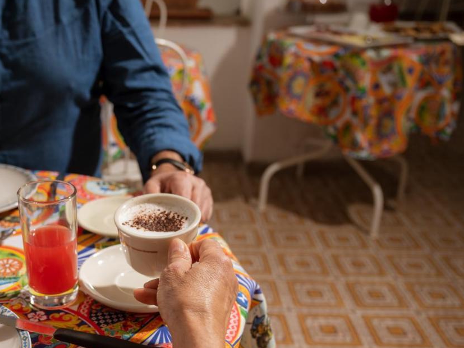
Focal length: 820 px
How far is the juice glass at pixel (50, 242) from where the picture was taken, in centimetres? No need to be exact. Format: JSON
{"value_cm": 86}
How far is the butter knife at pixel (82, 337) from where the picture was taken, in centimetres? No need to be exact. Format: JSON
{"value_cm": 77}
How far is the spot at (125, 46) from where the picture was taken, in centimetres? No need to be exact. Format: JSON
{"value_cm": 128}
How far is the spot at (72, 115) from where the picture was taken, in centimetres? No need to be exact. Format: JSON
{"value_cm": 131}
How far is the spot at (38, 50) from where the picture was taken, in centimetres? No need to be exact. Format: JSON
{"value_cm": 124}
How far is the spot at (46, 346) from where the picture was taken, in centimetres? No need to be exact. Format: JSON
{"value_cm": 79}
